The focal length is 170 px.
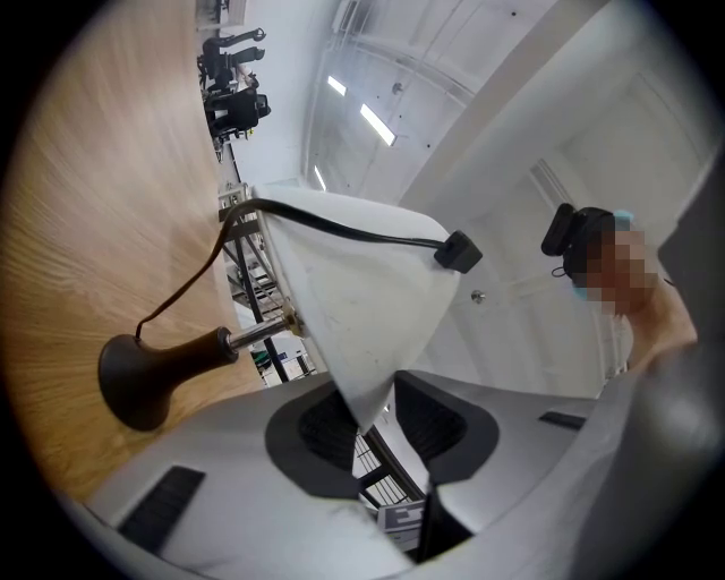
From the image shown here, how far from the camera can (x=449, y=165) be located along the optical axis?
1048mm

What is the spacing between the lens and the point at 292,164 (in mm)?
5387

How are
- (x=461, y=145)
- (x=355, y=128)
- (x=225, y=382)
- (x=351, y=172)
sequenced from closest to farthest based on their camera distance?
(x=225, y=382) < (x=461, y=145) < (x=355, y=128) < (x=351, y=172)

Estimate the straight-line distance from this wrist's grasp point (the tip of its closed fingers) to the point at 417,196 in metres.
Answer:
1.629

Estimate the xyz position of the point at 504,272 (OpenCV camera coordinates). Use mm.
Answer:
(2039, -221, 2168)

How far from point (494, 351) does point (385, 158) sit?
4.475 metres

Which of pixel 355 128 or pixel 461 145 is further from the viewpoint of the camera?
pixel 355 128

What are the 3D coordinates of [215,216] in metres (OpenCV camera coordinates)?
(-0.565, -0.260, 0.482)

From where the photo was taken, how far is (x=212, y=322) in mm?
304

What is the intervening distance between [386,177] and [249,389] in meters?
4.101

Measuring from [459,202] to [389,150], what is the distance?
8.144 feet

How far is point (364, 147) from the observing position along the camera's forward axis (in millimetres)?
3510

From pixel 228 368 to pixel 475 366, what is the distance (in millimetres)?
4129

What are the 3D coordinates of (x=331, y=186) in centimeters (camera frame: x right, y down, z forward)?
(-129.9, -352.7, 539.6)

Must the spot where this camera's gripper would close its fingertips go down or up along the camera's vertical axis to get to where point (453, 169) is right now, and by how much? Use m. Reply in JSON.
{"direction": "up", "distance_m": 0.938}

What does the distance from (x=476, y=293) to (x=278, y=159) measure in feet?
23.594

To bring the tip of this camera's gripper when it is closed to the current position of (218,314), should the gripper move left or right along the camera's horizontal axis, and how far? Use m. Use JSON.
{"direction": "left", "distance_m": 0.391}

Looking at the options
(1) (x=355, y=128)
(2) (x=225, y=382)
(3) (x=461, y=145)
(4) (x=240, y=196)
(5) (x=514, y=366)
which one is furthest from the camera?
(1) (x=355, y=128)

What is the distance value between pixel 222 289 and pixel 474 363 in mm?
4141

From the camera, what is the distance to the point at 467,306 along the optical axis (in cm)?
295.7

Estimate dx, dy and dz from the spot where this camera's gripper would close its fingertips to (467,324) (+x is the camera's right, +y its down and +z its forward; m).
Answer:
(1.936, 0.685, 2.954)

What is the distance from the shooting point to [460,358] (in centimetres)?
344.0

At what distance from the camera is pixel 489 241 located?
7.246ft

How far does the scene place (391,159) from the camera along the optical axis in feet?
10.017

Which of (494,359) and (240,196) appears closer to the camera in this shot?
(240,196)

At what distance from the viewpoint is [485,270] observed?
7.978 feet

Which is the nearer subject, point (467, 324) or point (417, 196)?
point (417, 196)
